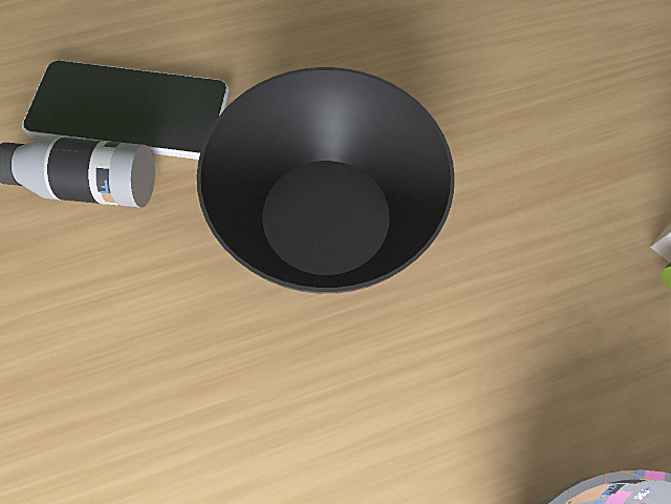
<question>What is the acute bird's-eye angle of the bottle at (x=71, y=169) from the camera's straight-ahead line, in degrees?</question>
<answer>87°.</answer>
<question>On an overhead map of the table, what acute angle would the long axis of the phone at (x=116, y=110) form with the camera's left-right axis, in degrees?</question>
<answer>8°.</answer>
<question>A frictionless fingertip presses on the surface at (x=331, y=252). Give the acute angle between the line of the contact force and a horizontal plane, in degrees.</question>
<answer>90°.</answer>
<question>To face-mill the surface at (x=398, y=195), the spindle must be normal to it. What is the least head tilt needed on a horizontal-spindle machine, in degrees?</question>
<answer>32°.</answer>
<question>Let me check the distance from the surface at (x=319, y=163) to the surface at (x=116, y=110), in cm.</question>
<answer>16.6 cm.</answer>
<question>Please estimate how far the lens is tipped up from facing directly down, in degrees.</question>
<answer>22°.</answer>
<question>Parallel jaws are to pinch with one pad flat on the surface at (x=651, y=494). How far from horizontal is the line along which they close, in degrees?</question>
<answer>25°.</answer>
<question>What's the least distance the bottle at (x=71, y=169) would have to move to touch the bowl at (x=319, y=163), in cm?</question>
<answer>5.7 cm.</answer>
